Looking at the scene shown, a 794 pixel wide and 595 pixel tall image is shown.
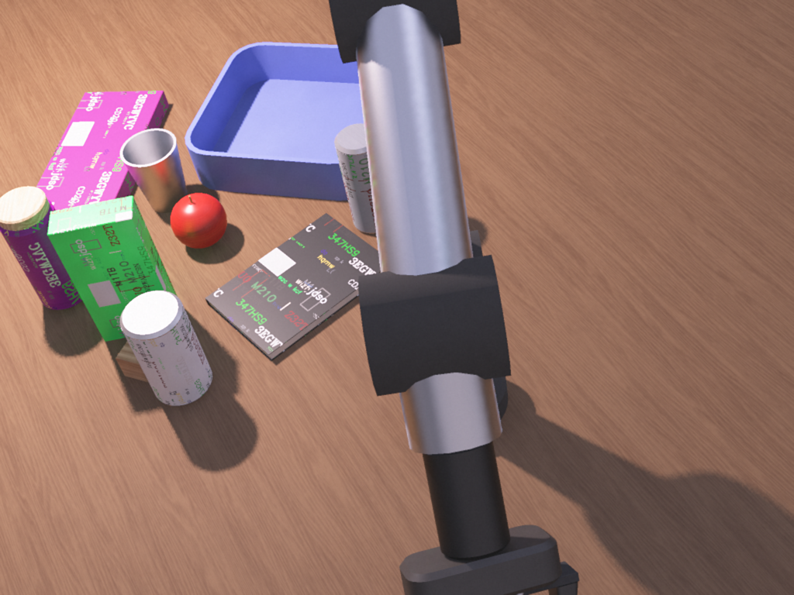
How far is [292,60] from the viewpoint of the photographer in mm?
1526

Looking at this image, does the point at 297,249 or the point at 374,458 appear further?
the point at 297,249

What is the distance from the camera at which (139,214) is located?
1178mm

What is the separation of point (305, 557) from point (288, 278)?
358 millimetres

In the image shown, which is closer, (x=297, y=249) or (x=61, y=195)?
(x=297, y=249)

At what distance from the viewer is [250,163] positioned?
1369 mm

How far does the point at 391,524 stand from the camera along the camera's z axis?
3.484ft

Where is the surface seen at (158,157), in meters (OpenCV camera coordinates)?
(-0.305, -0.179, 1.408)

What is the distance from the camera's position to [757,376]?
1114 millimetres

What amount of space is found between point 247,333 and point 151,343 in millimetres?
148

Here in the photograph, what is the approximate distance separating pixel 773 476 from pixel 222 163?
0.75m

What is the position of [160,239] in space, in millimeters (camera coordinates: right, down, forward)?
(-295, -72, 1377)

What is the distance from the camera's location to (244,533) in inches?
42.48

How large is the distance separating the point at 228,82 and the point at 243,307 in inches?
15.35

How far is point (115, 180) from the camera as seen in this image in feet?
4.67

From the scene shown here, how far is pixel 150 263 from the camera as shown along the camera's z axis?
1.19 metres

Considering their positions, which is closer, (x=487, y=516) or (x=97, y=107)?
(x=487, y=516)
